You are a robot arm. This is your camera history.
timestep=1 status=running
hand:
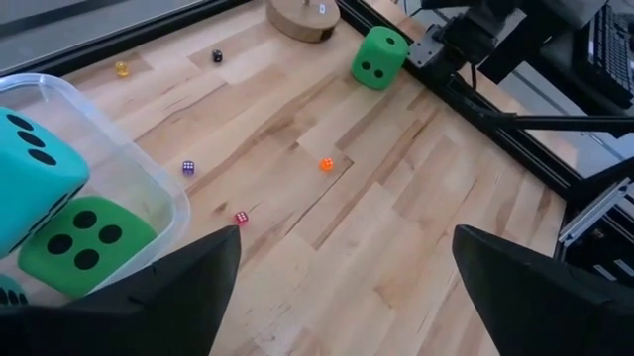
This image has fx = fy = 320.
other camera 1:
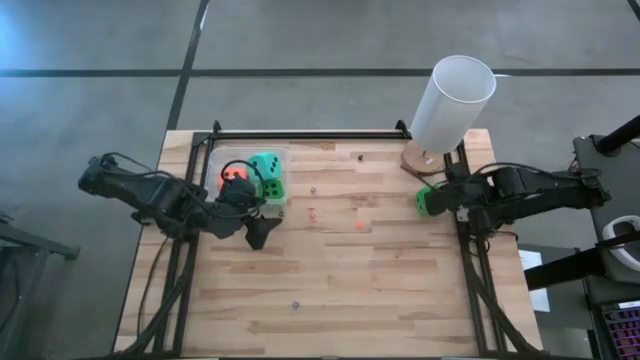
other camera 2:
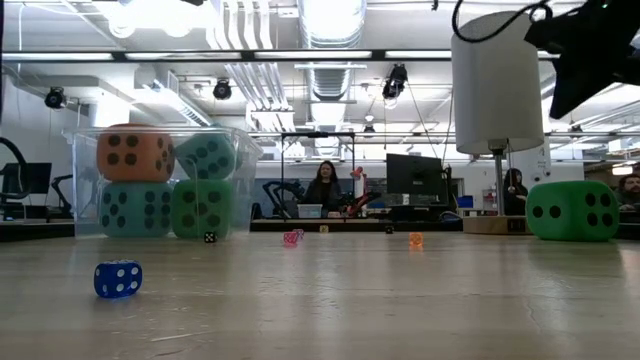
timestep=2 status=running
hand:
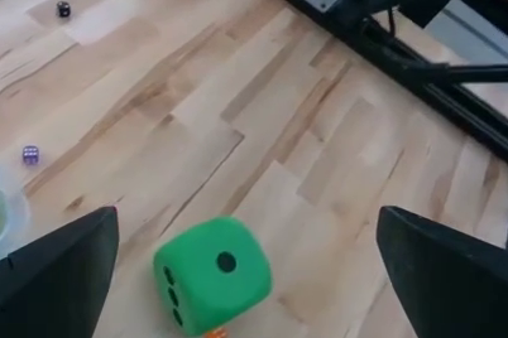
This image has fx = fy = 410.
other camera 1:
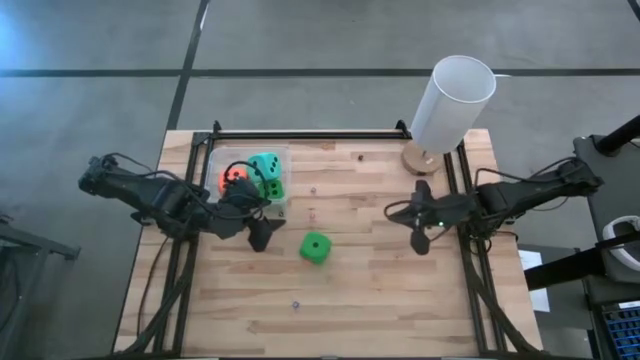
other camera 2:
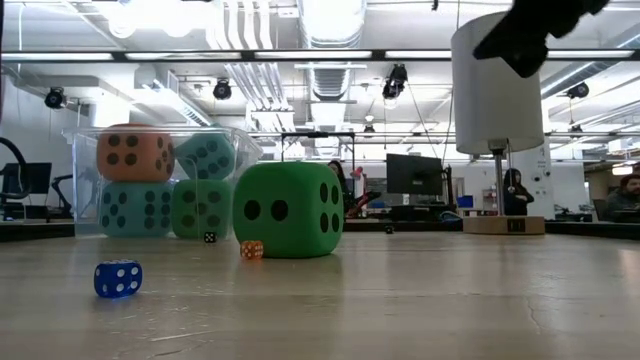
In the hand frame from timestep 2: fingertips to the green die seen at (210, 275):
228 mm.
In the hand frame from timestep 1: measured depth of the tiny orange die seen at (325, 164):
483 mm.
